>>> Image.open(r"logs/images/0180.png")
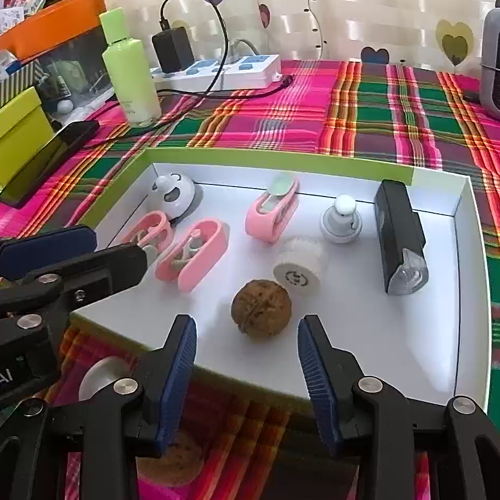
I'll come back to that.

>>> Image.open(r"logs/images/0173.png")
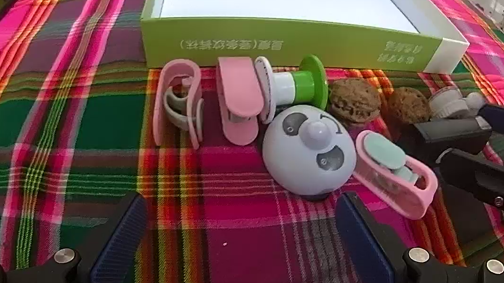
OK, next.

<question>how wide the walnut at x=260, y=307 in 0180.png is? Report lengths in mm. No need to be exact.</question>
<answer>29 millimetres.</answer>
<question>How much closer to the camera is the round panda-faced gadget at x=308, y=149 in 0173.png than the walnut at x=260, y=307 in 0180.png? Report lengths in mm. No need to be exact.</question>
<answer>23 millimetres.</answer>
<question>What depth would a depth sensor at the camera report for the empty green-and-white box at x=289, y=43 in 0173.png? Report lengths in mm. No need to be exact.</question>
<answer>165 millimetres.</answer>
